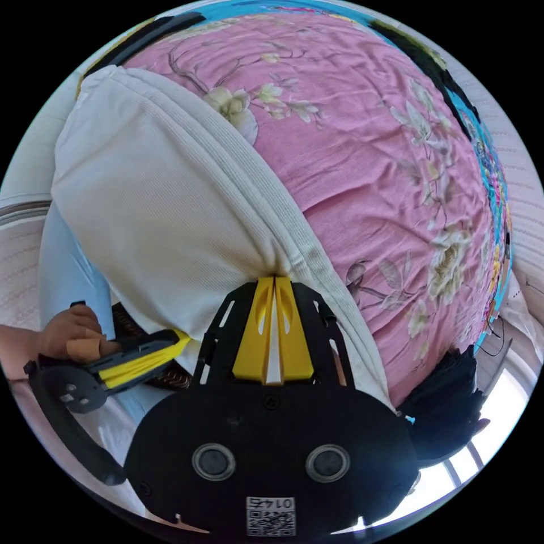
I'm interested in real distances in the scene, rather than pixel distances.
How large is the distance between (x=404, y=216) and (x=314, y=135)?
14.6 centimetres

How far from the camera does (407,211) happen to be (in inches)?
5.97

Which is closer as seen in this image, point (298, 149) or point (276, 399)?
point (276, 399)

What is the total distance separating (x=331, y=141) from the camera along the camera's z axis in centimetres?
12.3

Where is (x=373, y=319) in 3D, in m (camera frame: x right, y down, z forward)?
(0.138, 0.055, 0.186)

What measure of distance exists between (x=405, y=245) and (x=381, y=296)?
7.6 centimetres

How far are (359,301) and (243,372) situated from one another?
16.6 centimetres

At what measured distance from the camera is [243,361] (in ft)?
0.209

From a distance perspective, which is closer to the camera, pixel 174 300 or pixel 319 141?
pixel 319 141

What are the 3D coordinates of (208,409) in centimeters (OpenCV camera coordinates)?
(-2.1, 4.4, 4.1)

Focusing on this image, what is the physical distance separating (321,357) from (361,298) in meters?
0.141

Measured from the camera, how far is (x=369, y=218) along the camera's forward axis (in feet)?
0.493

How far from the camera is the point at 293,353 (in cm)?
6.7

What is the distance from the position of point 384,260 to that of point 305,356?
6.61 inches

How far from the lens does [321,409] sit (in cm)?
4.1

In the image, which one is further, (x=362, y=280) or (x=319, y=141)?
(x=362, y=280)

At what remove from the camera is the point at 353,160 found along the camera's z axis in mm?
130

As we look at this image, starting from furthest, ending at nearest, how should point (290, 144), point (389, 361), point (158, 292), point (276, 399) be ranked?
1. point (389, 361)
2. point (158, 292)
3. point (290, 144)
4. point (276, 399)

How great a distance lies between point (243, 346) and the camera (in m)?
0.070

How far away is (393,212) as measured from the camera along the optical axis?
0.496 ft

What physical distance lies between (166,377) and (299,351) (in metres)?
0.380

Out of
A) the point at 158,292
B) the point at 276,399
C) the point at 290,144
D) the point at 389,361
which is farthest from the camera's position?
the point at 389,361

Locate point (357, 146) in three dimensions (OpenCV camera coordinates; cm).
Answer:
(9.7, -14.6, 12.6)
